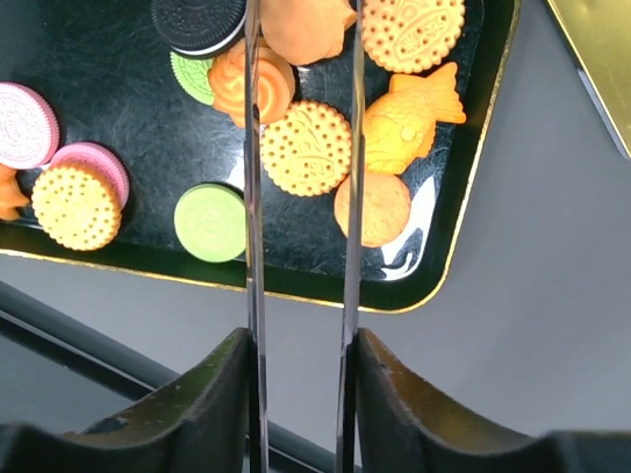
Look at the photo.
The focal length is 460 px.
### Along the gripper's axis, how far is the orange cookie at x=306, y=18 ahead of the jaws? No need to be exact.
Roughly 128 mm.

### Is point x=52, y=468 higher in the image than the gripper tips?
No.

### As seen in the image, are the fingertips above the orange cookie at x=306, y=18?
No.

